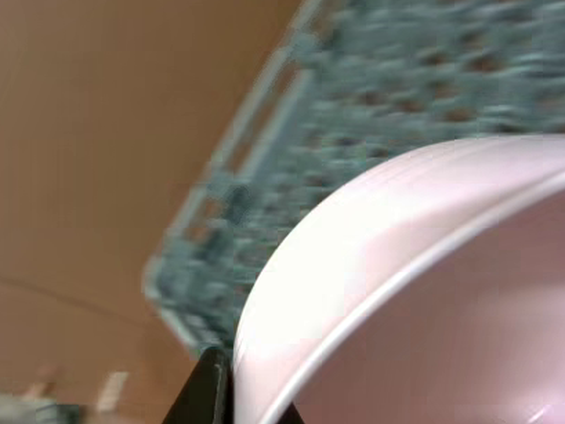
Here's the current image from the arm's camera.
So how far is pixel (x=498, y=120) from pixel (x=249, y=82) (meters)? Approx. 0.313 m.
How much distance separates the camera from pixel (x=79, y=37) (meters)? Approx. 0.458 m.
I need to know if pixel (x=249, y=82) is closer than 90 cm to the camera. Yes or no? Yes.
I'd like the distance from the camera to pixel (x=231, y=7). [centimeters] Approx. 54.2 cm.
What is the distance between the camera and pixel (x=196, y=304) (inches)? Approx. 19.9 in.
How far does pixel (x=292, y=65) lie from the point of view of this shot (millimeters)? Approx. 525 mm.
